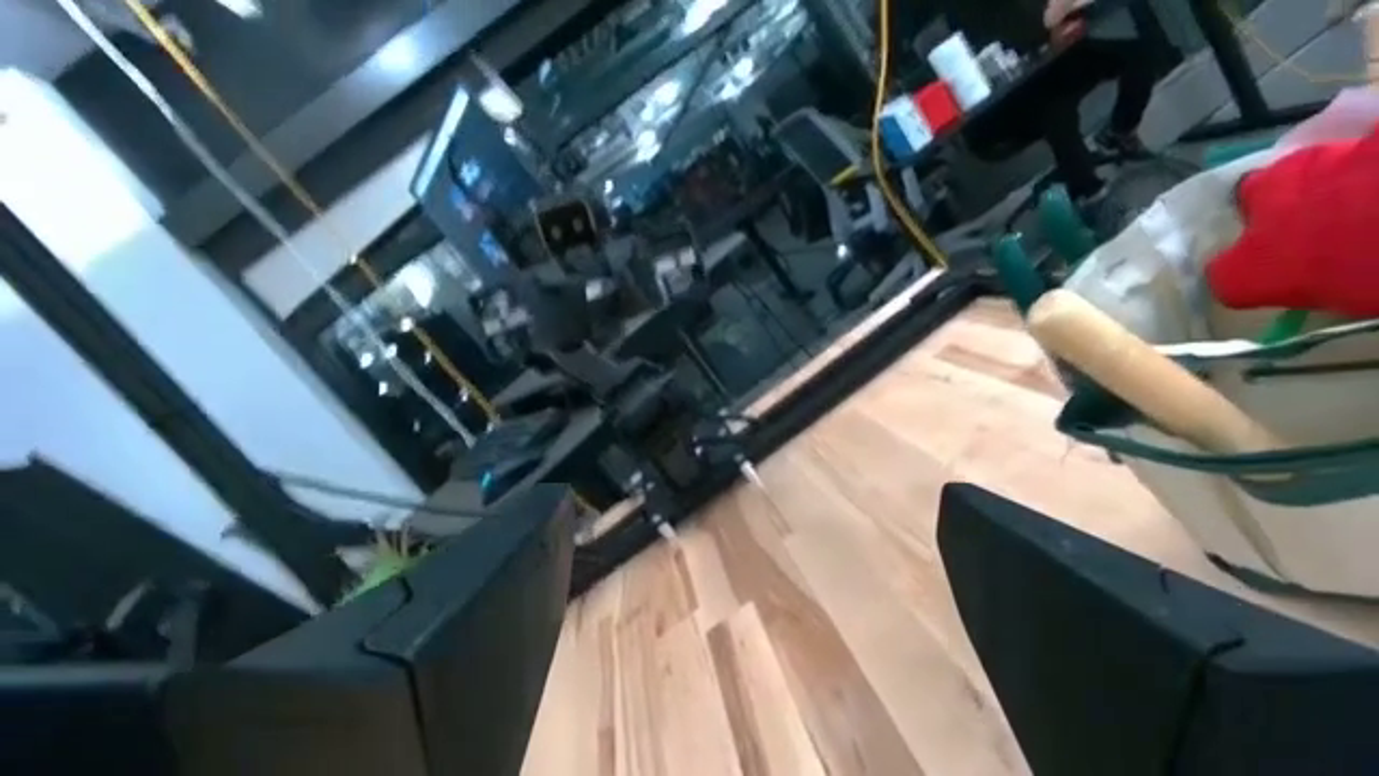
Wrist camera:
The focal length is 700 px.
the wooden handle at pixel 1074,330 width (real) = 1.7 cm
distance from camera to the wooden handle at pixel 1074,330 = 20.3 cm
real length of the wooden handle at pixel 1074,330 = 8.1 cm
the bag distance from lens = 23.3 cm
